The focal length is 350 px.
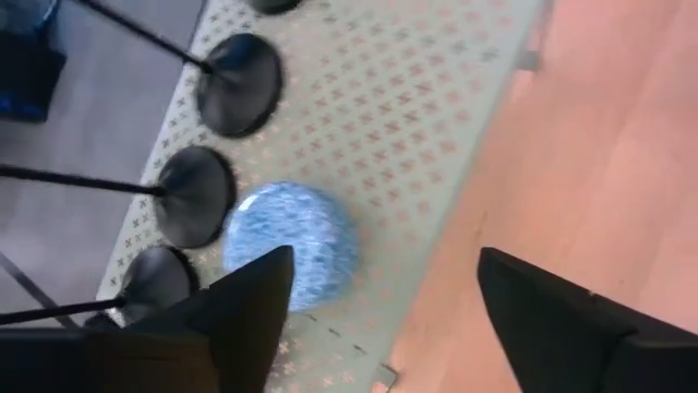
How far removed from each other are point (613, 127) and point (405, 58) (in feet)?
0.606

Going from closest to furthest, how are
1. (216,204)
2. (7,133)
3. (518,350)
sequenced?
(518,350) → (216,204) → (7,133)

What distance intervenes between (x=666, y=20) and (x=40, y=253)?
2.763m

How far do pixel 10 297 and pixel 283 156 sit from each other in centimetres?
286.3

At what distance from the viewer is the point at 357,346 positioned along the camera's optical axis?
0.605ft

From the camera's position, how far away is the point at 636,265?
0.813 ft

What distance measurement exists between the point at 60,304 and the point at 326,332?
7.892 ft

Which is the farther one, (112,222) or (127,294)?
(112,222)

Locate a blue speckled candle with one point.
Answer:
(290, 242)

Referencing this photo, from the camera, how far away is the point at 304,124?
0.208 metres

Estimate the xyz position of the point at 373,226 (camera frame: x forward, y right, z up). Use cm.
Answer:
(18.5, 1.1, -1.4)

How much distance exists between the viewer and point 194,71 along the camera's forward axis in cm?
24.7

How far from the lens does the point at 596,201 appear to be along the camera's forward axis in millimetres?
261

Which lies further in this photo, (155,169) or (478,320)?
(478,320)

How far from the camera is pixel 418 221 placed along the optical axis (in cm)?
17.5

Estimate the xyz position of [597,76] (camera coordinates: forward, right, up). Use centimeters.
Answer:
(26.9, 18.8, 9.5)

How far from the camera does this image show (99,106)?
1.960 m

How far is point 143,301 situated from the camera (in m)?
0.221
